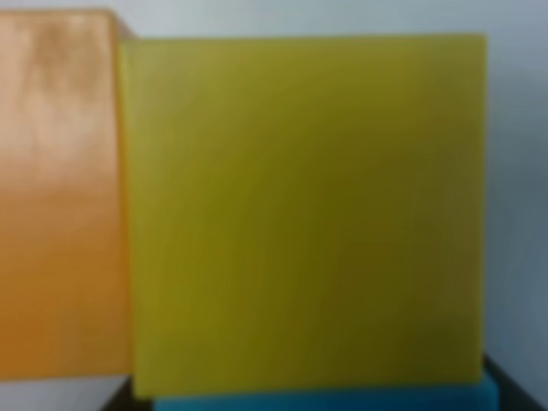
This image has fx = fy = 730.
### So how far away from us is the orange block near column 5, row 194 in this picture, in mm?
about 86 mm

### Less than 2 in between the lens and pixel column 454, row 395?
nope

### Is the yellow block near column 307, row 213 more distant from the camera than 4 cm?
yep

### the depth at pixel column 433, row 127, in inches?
about 3.3 in

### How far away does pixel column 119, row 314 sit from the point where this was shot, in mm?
about 88 mm

